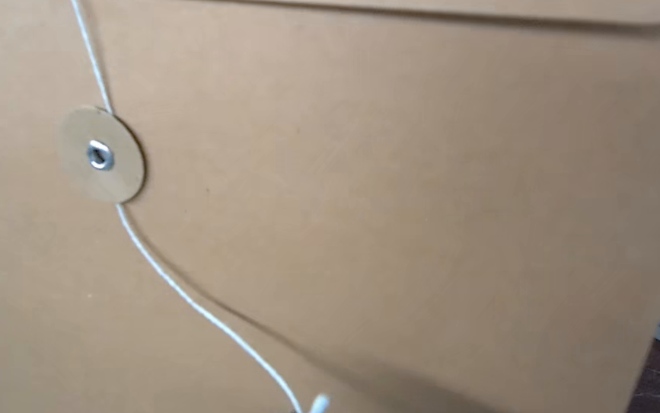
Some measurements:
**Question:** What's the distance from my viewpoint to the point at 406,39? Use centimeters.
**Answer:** Approximately 8.6 centimeters

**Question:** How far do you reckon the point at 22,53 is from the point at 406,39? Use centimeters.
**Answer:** Approximately 9.1 centimeters

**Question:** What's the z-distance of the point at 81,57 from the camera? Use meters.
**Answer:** Approximately 0.109 meters

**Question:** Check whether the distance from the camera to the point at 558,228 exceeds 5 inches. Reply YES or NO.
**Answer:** NO

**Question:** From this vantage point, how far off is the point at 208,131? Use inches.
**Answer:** Approximately 4.2 inches

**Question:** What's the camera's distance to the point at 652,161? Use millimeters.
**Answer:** Approximately 83 millimeters

